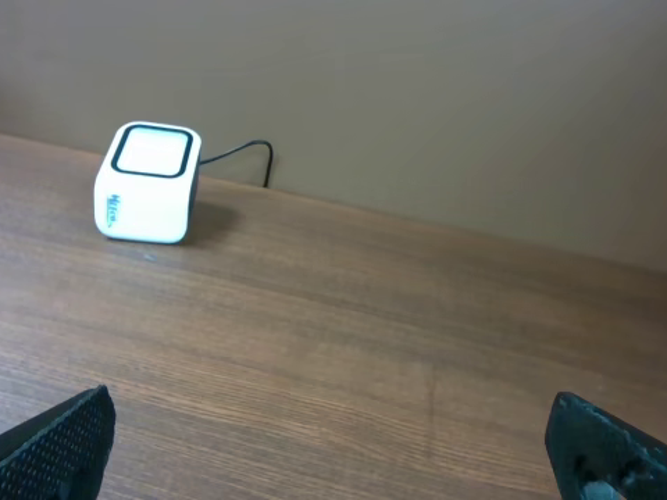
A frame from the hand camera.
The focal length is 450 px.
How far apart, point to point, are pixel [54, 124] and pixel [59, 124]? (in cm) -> approximately 0.7 cm
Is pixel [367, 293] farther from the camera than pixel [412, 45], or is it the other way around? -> pixel [412, 45]
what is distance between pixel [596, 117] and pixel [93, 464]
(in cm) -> approximately 60.9 cm
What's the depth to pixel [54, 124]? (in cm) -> approximately 62.6 cm
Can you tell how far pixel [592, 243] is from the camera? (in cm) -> approximately 61.5 cm
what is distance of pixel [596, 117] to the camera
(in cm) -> approximately 53.5 cm
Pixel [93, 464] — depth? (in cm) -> approximately 8.7 cm
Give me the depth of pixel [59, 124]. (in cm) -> approximately 62.5 cm
